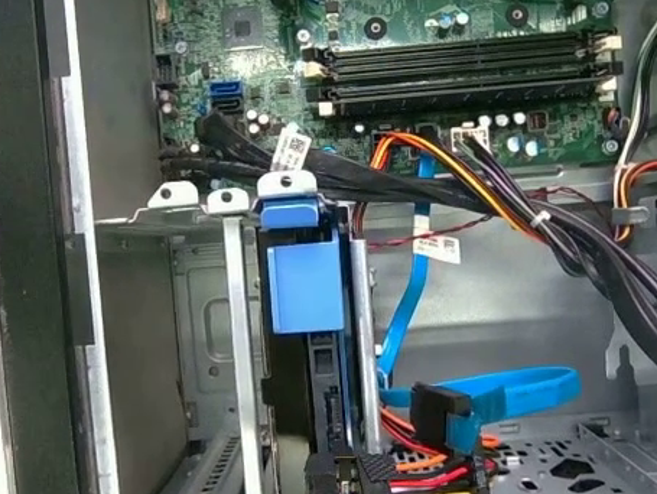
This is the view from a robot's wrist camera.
Find the depth of the surface at 542,88. No need to be exact.

About 29 cm.

In three-dimensional space, how far apart are the surface at 542,88 and the surface at 416,227? No need to be exact.

About 10 cm.

Tell me whether the surface at 28,254 is closer to the camera than the surface at 122,390. True or false?

True.

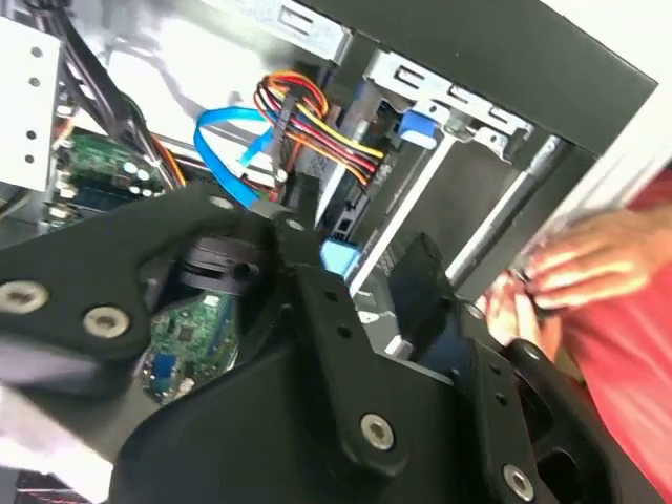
Find the depth of the surface at 278,318. No need to be exact.

About 10 cm.

In three-dimensional space, how far apart are the surface at 278,318 and the surface at 267,275? No need to be exact.

About 2 cm.

Tell me whether the surface at 179,381 is closer to the camera than the surface at 575,469. True or false?

False.

